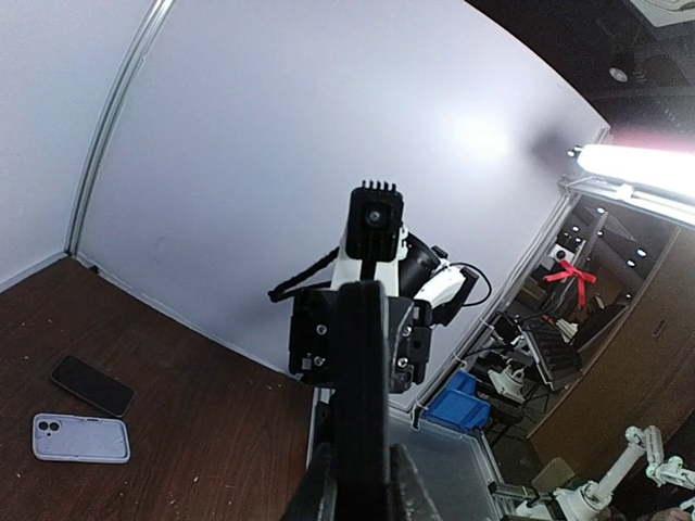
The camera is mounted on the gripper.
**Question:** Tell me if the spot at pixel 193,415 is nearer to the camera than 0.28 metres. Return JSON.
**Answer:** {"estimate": false}

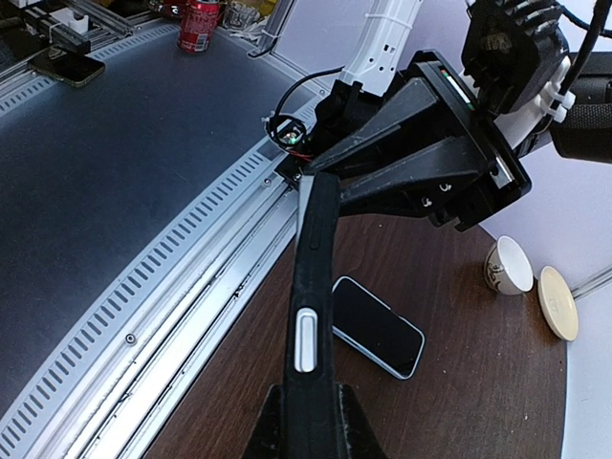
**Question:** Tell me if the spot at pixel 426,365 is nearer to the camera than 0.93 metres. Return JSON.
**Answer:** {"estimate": true}

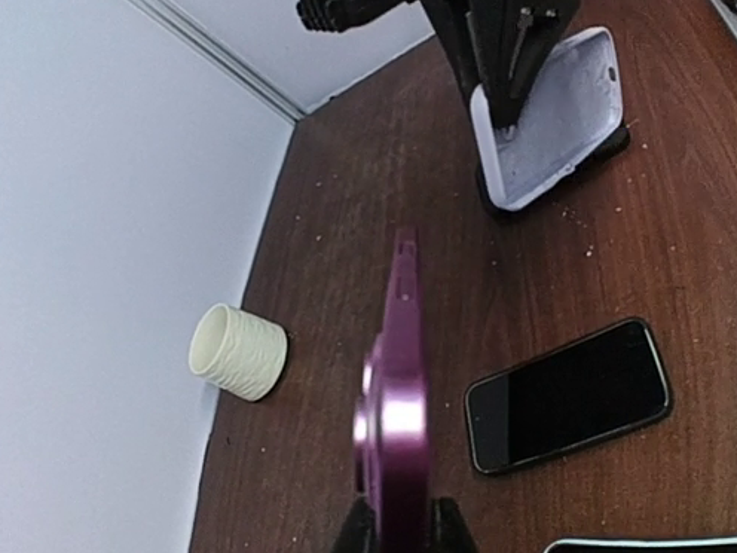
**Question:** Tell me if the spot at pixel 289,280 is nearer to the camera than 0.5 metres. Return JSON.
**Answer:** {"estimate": false}

